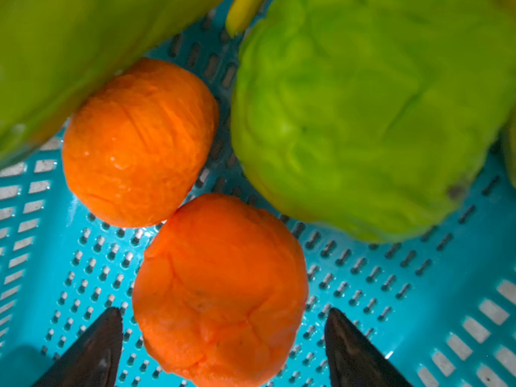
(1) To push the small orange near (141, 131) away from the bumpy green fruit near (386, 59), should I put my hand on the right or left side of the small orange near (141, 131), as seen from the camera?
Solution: Right.
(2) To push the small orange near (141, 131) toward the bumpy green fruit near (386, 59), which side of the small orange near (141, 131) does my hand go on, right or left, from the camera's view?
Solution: Left.
